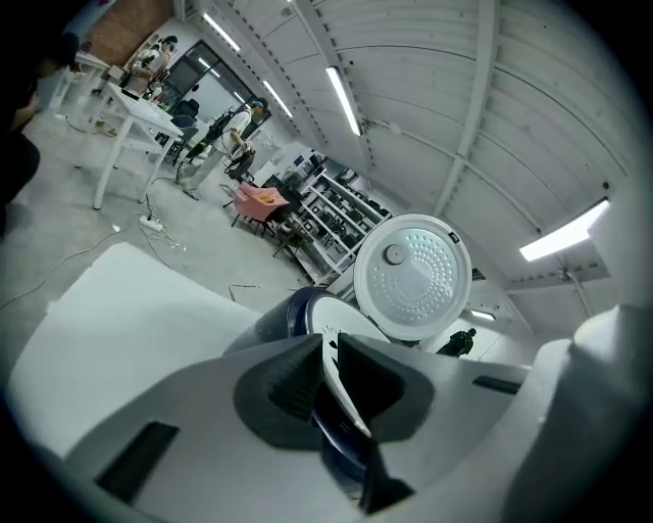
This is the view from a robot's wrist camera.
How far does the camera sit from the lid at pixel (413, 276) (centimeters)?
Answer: 29
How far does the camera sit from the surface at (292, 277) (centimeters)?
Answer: 239
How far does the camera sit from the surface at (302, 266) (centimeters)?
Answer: 297
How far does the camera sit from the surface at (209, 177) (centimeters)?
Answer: 262
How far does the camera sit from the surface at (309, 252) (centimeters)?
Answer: 300
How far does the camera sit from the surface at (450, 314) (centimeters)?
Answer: 27
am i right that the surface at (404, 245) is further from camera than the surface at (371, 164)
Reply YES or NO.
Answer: NO
